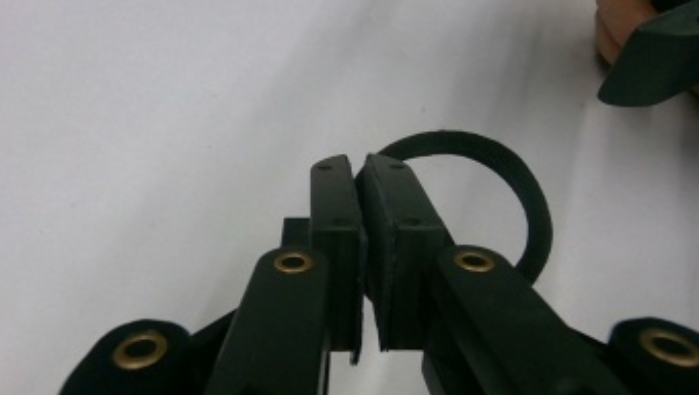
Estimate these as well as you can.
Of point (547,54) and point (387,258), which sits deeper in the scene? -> Point (547,54).
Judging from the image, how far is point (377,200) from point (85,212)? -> ~13.6 centimeters.
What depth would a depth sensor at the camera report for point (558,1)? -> ~25.3 centimeters.
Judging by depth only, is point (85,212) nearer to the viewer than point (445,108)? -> Yes.
